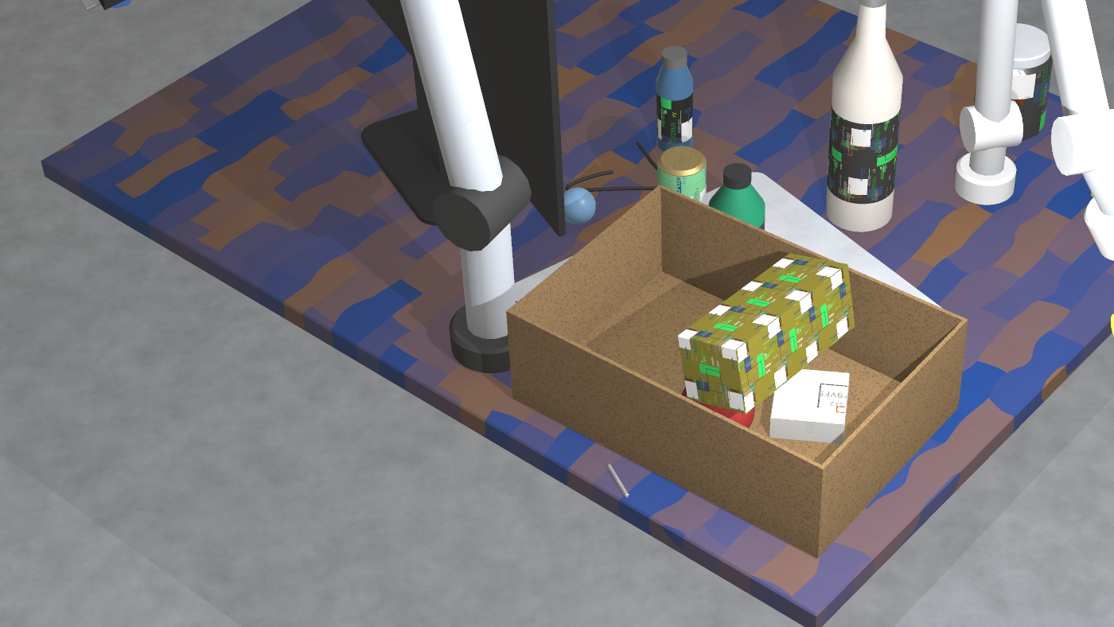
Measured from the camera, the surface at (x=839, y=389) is 7.0 ft away.
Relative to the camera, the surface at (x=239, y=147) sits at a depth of 8.3 ft.
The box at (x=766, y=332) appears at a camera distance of 6.6 ft.
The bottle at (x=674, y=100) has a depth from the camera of 8.0 ft.
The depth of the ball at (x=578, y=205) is 7.8 ft.
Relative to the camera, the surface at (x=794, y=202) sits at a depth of 7.9 ft.
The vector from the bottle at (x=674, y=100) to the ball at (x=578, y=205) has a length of 0.6 ft.
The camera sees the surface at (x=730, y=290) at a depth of 7.4 ft.
